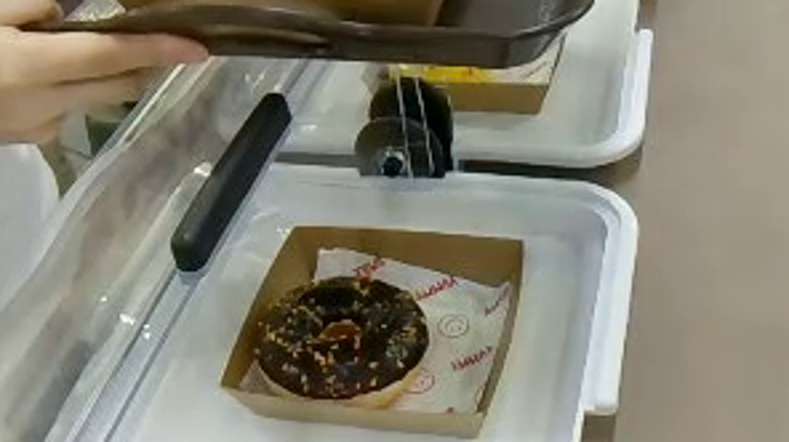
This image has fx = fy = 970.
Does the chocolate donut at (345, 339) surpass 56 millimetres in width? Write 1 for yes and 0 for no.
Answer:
1
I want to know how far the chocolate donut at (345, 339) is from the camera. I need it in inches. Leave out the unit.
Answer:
20
